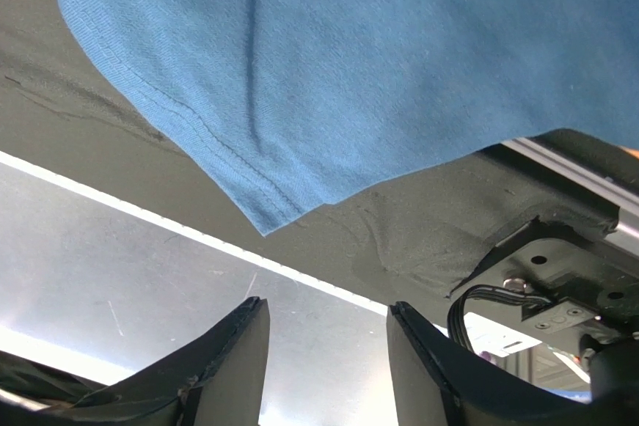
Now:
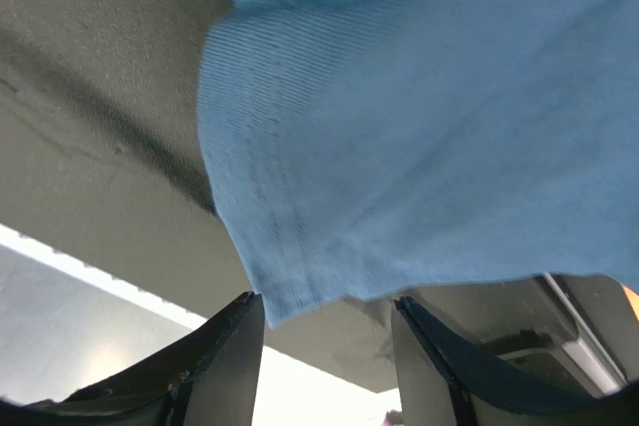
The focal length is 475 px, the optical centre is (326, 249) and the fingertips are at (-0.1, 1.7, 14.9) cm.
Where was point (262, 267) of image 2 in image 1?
[226, 178]
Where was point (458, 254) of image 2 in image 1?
[383, 138]
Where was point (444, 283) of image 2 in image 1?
[399, 176]
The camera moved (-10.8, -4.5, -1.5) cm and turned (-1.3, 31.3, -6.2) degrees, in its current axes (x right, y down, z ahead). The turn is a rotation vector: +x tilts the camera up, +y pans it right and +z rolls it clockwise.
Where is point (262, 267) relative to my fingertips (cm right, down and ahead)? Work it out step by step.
Match in image 1: (226, 178)
Lens distortion: small
Without the rotation = (226, 178) rotated by (1.3, -31.3, 6.2) degrees = (-107, 109)
Disparity in x = -107 − 262 = -369 px
Pixels from centre = -107 − 326 = -433 px
Depth = (focal length × move right − pixels from centre × move ahead) ÷ disparity = (475 × (-10.8) − (-433) × (-1.5)) ÷ (-369) = (-5130 − 649.5) ÷ (-369) = -5779.5 ÷ (-369) = 15.7 cm
Right of the camera = (x − centre x) × depth ÷ focal length = (262 − 326) × 15.7 ÷ 475 = -2.1 cm
Down from the camera = (y − centre y) × depth ÷ focal length = (267 − 249) × 15.7 ÷ 475 = 0.6 cm
Offset = (right, down, depth) − fingertips = (-2.1, 0.6, 15.7) − (-0.1, 1.7, 14.9) = (-2.0, -1.1, 0.8) cm
Between the fingers? maybe
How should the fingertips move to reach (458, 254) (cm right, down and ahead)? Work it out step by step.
Match in image 1: (383, 138)
Lens distortion: small
Without the rotation = (383, 138) rotated by (1.3, -31.3, 6.2) degrees = (124, 109)
Disparity in x = 124 − 458 = -334 px
Pixels from centre = 124 − 326 = -202 px
Depth = (focal length × move right − pixels from centre × move ahead) ÷ disparity = (475 × (-10.8) − (-202) × (-1.5)) ÷ (-334) = (-5130 − 303) ÷ (-334) = -5433 ÷ (-334) = 16.3 cm
Right of the camera = (x − centre x) × depth ÷ focal length = (458 − 326) × 16.3 ÷ 475 = 4.5 cm
Down from the camera = (y − centre y) × depth ÷ focal length = (254 − 249) × 16.3 ÷ 475 = 0.2 cm
Offset = (right, down, depth) − fingertips = (4.5, 0.2, 16.3) − (-0.1, 1.7, 14.9) = (4.6, -1.5, 1.4) cm
Between the fingers? no
